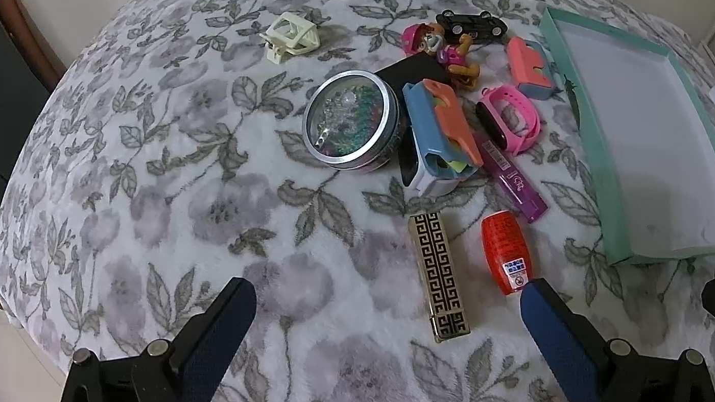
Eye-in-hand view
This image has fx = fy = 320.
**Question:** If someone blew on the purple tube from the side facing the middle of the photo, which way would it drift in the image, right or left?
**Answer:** Right

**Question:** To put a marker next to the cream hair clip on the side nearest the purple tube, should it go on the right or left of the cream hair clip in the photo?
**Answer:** Right

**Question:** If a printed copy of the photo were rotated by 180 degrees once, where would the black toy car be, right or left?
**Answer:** Left

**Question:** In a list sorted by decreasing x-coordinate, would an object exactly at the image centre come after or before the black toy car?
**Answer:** After

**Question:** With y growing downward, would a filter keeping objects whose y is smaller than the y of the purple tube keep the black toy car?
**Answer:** Yes

